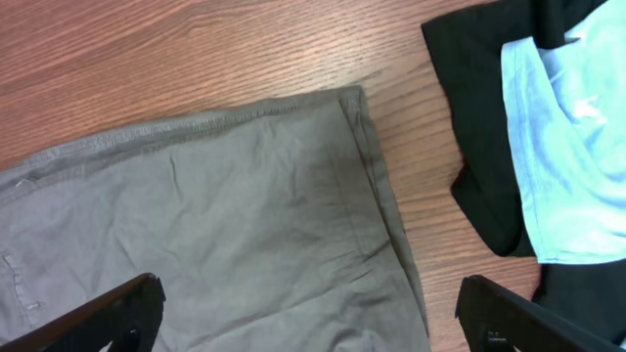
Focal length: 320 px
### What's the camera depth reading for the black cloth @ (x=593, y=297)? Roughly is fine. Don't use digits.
two hundred eighty-nine millimetres

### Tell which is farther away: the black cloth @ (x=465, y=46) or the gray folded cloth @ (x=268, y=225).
the gray folded cloth

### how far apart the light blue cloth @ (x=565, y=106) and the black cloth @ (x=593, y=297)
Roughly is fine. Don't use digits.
one hundred eighty-four millimetres

